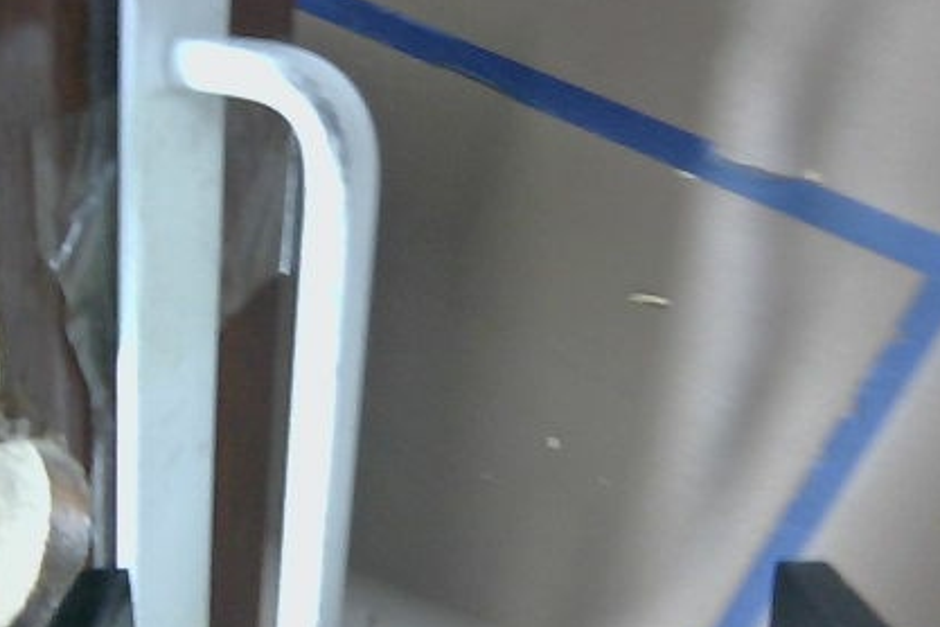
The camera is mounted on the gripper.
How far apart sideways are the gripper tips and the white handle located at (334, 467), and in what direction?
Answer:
Left 0.7 inches.
